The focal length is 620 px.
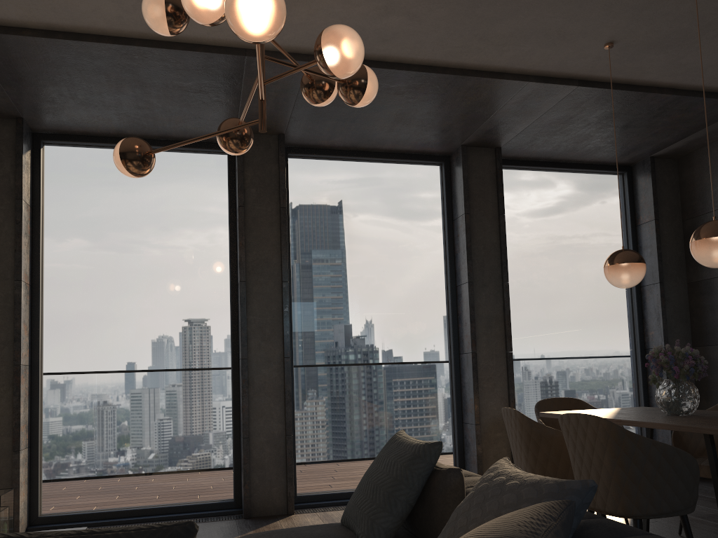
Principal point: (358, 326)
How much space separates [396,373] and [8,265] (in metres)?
3.10

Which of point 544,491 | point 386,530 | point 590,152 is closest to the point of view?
point 544,491

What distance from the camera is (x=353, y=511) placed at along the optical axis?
8.39 ft

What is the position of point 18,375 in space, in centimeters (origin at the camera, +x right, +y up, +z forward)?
(-240, -35, 437)

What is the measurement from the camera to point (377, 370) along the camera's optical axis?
531 centimetres

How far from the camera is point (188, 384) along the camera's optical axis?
492 cm

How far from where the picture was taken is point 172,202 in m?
5.02

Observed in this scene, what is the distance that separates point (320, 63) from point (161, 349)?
10.4ft

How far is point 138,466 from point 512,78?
394 cm

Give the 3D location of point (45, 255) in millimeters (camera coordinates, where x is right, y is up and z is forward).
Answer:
(-2404, 541, 4754)

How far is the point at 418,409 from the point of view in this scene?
5371 mm

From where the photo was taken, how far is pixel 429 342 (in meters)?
5.45

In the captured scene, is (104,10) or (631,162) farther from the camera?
(631,162)

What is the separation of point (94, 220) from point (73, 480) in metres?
2.01

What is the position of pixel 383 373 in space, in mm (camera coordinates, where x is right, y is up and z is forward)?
(208, -407, 5320)

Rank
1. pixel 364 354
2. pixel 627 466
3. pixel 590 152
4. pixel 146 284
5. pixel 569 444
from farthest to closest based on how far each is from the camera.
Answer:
1. pixel 590 152
2. pixel 364 354
3. pixel 146 284
4. pixel 569 444
5. pixel 627 466

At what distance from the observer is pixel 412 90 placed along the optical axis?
4.30 metres

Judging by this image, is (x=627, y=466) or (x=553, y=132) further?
(x=553, y=132)

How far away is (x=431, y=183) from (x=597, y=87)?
1.64 metres

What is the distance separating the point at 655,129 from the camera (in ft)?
17.0

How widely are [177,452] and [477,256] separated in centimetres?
296

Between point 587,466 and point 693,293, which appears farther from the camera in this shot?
point 693,293

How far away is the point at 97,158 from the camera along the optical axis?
491 centimetres
